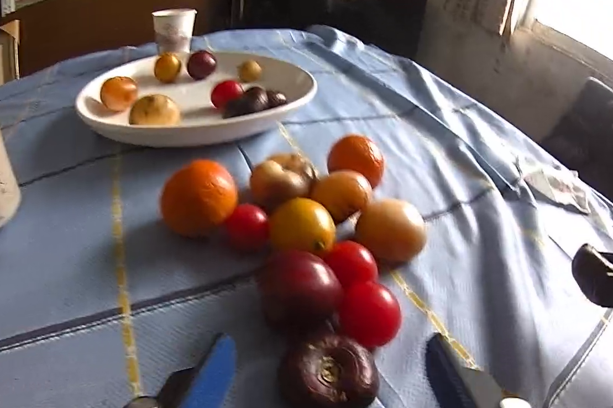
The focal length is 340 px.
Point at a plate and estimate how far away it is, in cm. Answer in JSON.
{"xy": [202, 125], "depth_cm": 22.5}
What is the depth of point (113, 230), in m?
0.191
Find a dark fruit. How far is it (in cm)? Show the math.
Pixel: (328, 377)
Opposite edges: (279, 387), (375, 365)
Span in the image = √((375 − 279)² + (387 − 365)²) = 98 px
Actual span ≈ 4.1 cm
Distance = focal length × actual span ÷ span in the image = 340 × 4.1 ÷ 98 = 14.2 cm
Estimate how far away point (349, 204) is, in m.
0.208
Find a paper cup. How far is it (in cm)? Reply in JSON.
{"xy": [174, 26], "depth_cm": 40.2}
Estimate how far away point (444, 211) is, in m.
0.267
